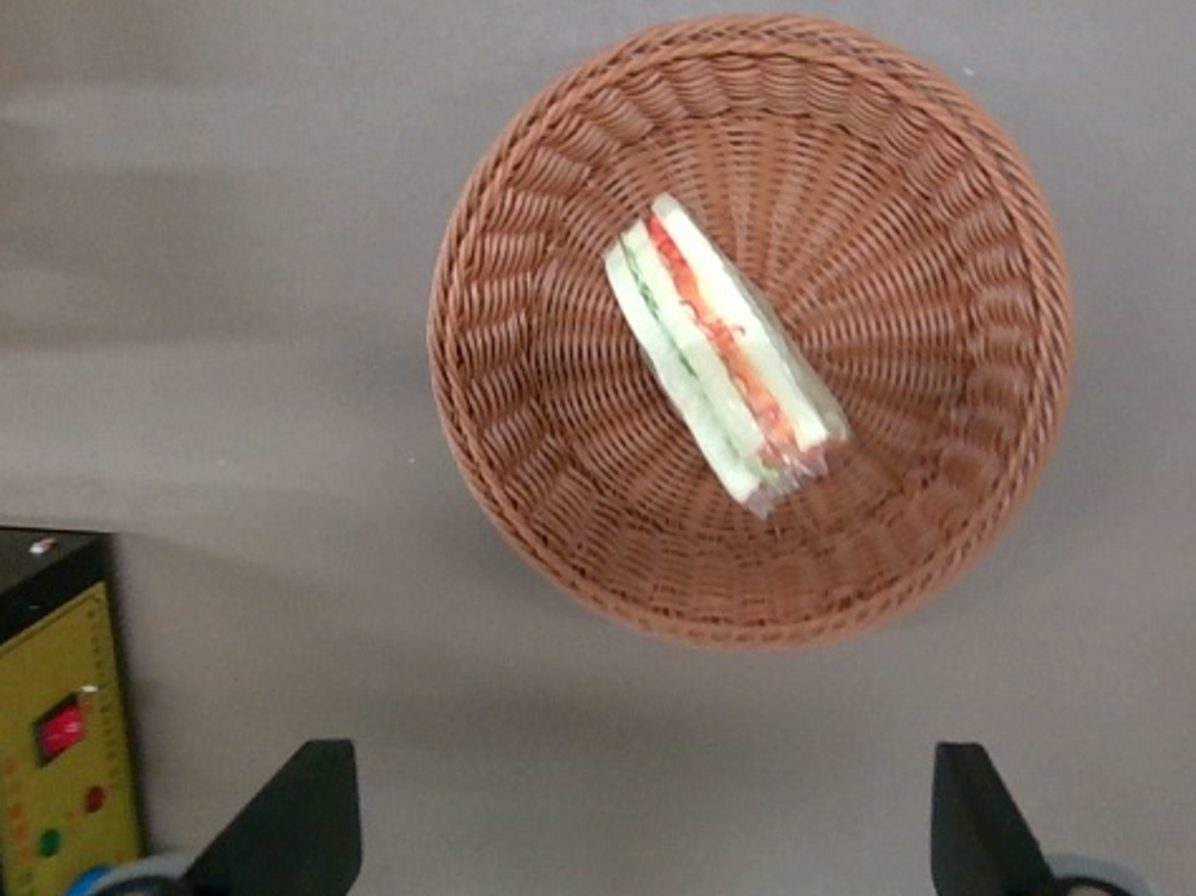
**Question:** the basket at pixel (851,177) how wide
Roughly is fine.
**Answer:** ~29 cm

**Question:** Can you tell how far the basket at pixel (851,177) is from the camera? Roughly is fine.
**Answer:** ~46 cm

